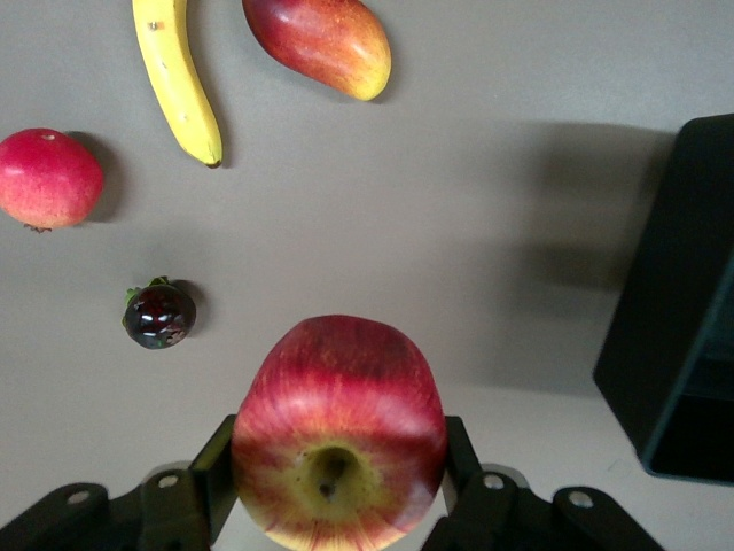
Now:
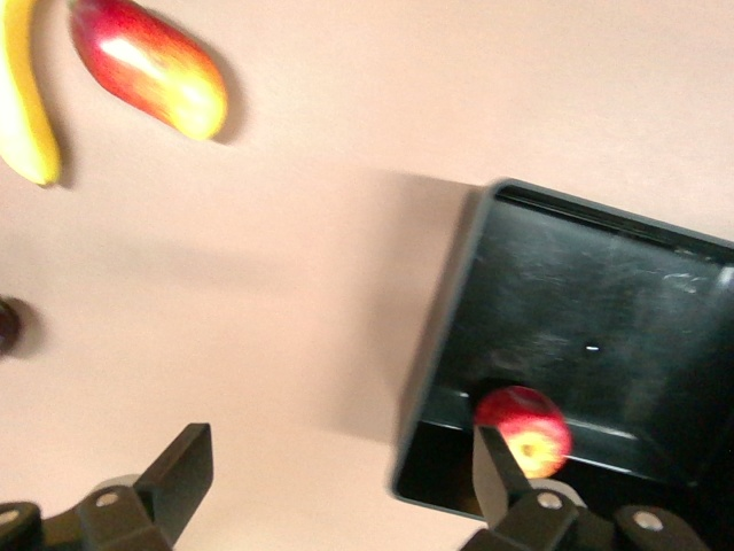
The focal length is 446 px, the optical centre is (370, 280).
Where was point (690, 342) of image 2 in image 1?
out of view
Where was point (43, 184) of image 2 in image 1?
[211, 163]
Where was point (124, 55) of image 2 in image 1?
[303, 21]
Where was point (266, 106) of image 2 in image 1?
[422, 61]
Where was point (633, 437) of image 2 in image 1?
out of view
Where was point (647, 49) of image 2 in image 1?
out of view
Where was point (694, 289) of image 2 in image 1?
out of view
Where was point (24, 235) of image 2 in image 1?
[189, 218]
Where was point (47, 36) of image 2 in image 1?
[206, 20]
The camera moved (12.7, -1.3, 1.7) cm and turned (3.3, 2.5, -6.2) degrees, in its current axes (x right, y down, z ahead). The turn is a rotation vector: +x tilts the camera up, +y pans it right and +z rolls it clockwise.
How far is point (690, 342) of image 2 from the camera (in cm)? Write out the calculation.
Match in image 1: out of view, so can't triangulate
Depth by eye ≈ 39.0 cm
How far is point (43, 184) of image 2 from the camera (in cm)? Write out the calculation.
Match in image 1: (211, 163)
Lens distortion: small
Without the rotation = (211, 163) rotated by (-3.3, -2.5, 6.2) degrees = (204, 171)
Shift in x = 204 − 43 = 161 px
Pixels from centre = 204 − 370 = -166 px
Depth = (focal length × move right − pixels from centre × move ahead) / shift = (446 × 12.7 − (-166) × 1.7) / 161 = (5664.2 − (-282.2)) / 161 = 5946.4 / 161 = 36.9 cm
